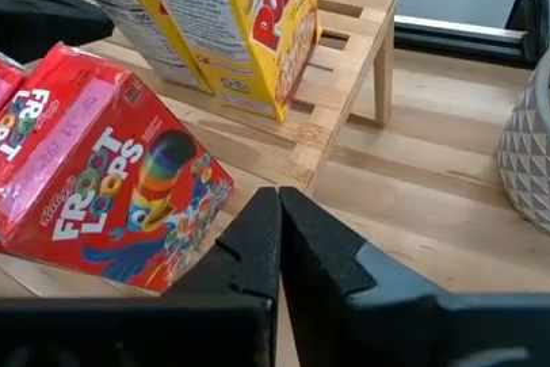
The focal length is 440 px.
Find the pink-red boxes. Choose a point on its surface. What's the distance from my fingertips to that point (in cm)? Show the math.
Where the fingertips would meet: at (282, 203), depth ≈ 10.9 cm
Pink-red boxes: at (69, 168), depth ≈ 14.9 cm
Ahead = object depth - fingertip depth = 14.9 - 10.9 = 4.0 cm
Right of the fingertips ≈ -6.9 cm
Down from the fingertips ≈ -0.5 cm
Total distance = sqrt(ahead^2 + right^2 + down^2) = sqrt(4.0^2 + (-6.9)^2 + (-0.5)^2) = 8.0 cm
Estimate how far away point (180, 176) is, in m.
0.206
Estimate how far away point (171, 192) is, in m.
0.205
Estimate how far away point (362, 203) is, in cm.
40.0
